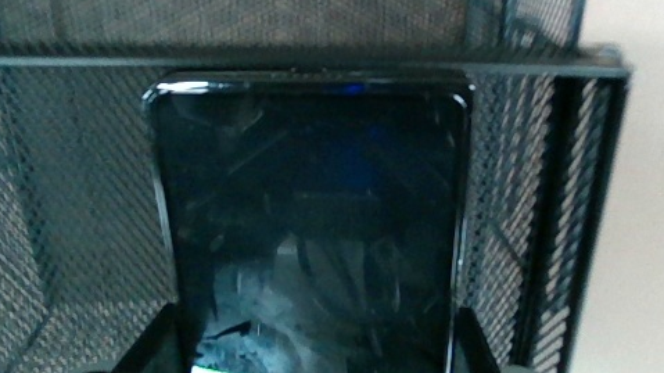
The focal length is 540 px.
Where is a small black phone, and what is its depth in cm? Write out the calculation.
Location: (309, 186)
Edge pixels: (175, 267), (456, 265)
Apparent size = √((456 − 175)² + (267 − 265)²) = 281 px
True size ≈ 7.3 cm
Distance = focal length × true size / apparent size = 540 × 7.3 / 281 = 14.0 cm
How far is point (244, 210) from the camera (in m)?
0.135
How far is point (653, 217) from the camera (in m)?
0.325
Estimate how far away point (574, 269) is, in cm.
16.1
